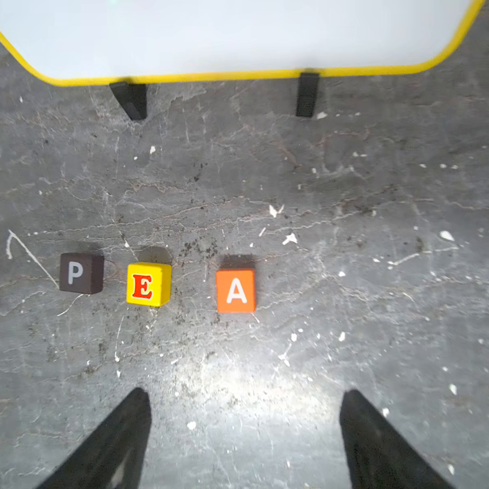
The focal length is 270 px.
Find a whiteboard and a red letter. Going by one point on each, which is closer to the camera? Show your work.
Whiteboard: at (77, 41), depth ≈ 18.5 cm
Red letter: at (142, 292), depth ≈ 21.3 cm
Comparison: 18.5 < 21.3
Closer to the camera: whiteboard
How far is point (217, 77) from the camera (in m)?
0.198
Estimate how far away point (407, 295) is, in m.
0.203
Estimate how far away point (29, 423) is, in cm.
25.5
